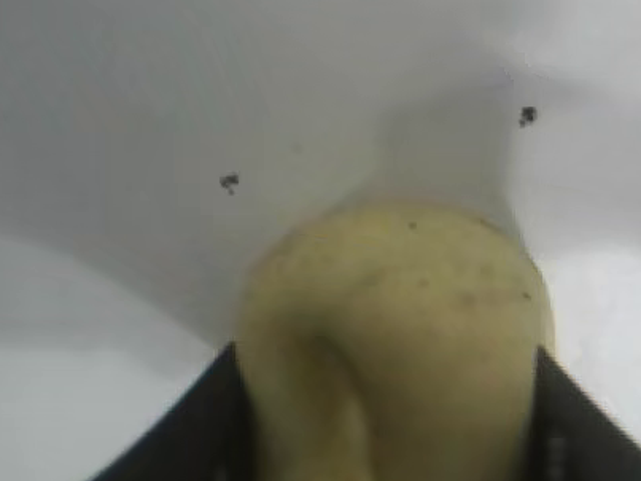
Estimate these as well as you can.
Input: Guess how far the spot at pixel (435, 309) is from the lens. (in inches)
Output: 4.0
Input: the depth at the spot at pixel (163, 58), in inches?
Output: 4.8
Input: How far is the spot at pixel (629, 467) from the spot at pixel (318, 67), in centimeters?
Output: 6.8
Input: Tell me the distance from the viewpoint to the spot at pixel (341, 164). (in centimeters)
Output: 12.2
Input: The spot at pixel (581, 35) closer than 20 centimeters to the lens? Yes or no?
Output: Yes.
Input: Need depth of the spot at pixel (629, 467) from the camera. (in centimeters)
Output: 8.5
